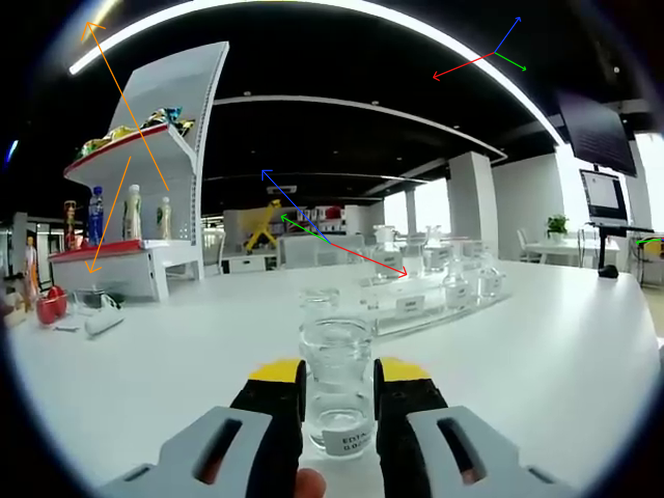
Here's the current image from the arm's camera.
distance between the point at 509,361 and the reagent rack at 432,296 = 166 mm
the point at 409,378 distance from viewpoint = 79 mm
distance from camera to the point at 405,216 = 6034 mm
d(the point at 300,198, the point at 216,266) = 4233 mm
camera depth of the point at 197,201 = 762 mm
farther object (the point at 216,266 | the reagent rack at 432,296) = the point at 216,266
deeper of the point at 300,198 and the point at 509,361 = the point at 300,198
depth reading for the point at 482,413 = 110 mm
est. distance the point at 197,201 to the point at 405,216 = 5884 mm
